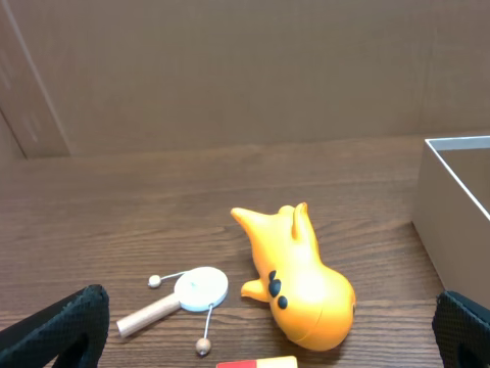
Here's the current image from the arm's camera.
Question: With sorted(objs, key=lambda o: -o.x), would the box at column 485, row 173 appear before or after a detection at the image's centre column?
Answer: before

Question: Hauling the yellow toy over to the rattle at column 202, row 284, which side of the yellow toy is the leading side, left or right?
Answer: left

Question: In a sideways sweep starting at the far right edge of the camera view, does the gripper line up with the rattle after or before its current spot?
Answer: after

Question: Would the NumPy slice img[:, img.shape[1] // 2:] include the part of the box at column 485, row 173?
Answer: yes

